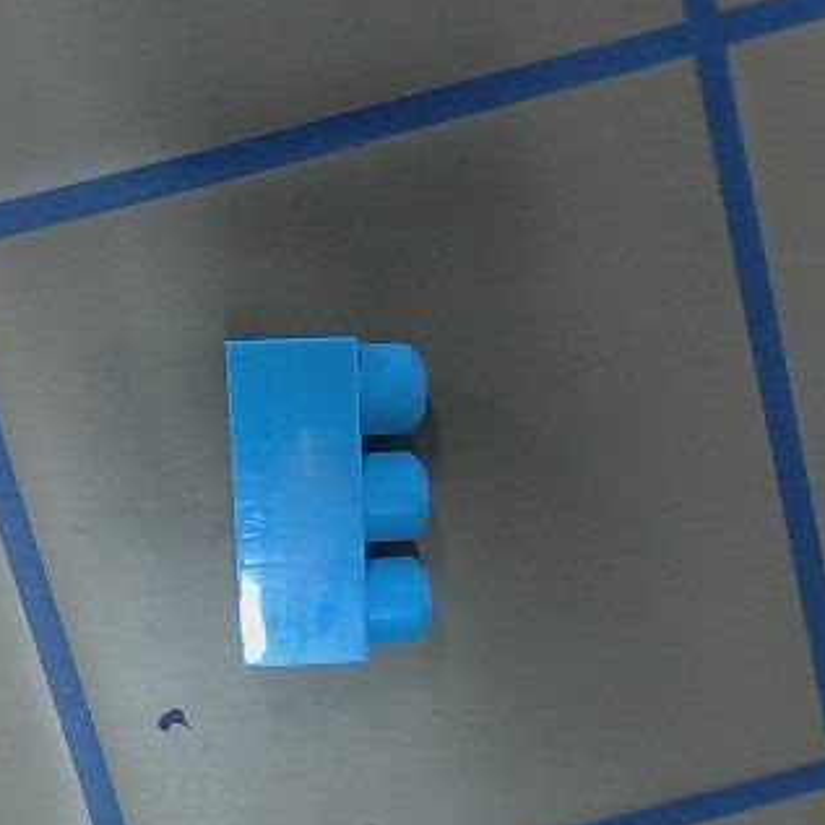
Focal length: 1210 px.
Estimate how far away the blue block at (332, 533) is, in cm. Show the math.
Real span ~ 9.2 cm
Endpoints: (325, 340), (338, 662)
Span in the image = sqrt((338 - 325)**2 + (662 - 340)**2) = 322 px
Depth = focal length * real span / span in the image = 1210 * 9.2 / 322 = 34.6 cm
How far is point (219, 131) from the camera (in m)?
0.354
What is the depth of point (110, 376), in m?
0.364
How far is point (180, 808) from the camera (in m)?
0.389
